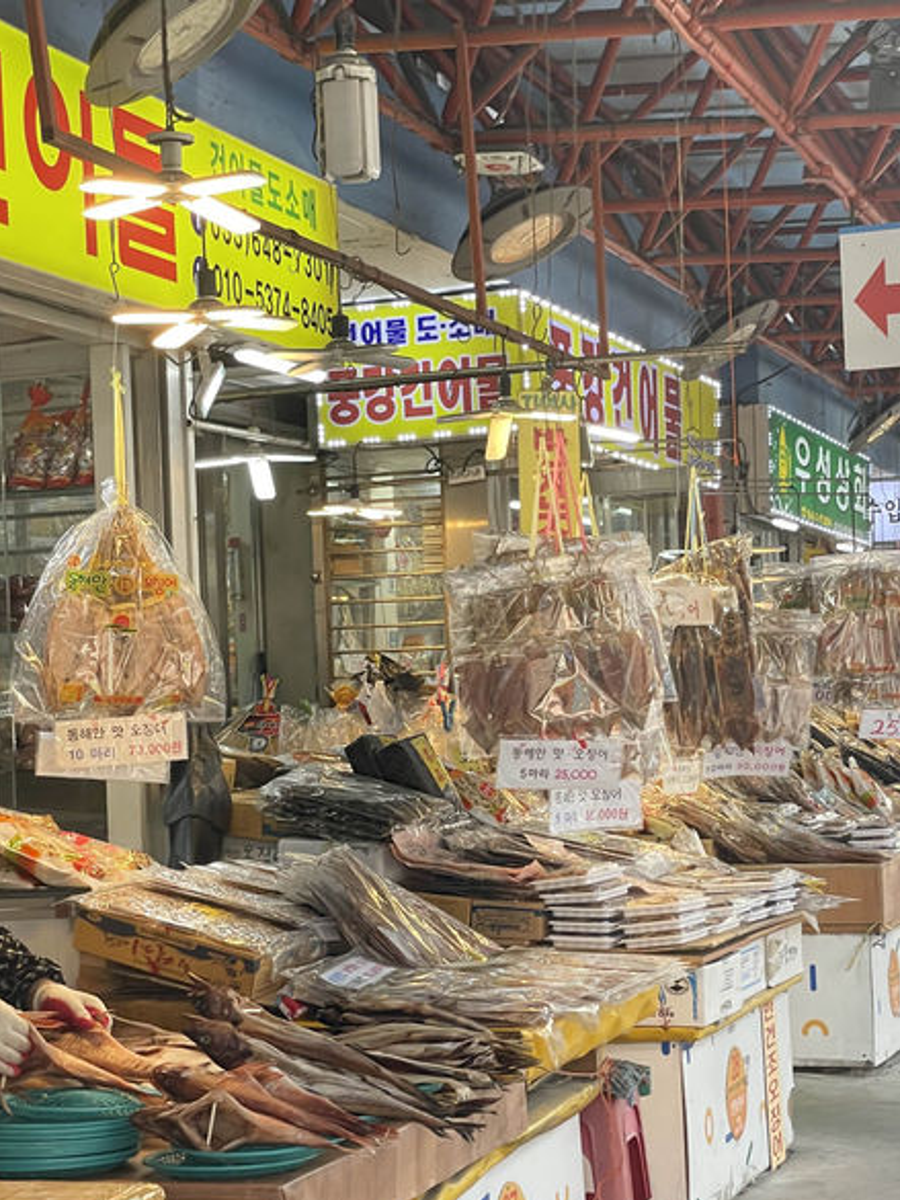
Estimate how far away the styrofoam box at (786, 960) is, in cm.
652.3
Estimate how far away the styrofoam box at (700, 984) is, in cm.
559.6
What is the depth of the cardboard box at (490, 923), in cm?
543.8
